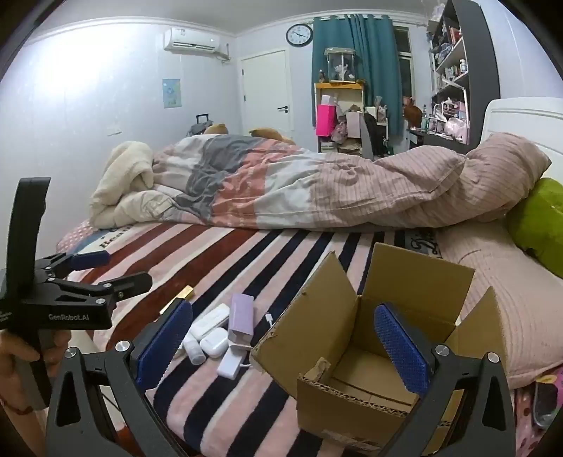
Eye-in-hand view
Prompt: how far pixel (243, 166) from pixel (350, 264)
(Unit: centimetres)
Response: The distance is about 49.4 centimetres.

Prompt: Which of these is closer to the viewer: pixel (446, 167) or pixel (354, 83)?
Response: Pretty sure it's pixel (446, 167).

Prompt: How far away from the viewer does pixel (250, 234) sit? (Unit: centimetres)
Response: Roughly 60.8 centimetres from the viewpoint.

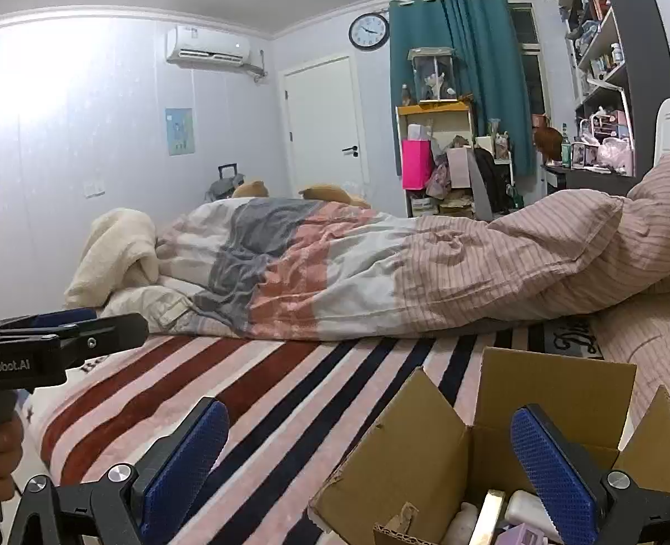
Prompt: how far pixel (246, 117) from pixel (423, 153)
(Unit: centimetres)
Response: The distance is about 176.5 centimetres.

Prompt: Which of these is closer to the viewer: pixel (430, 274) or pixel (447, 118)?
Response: Pretty sure it's pixel (430, 274).

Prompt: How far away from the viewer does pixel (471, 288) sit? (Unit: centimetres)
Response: Roughly 52.3 centimetres from the viewpoint.

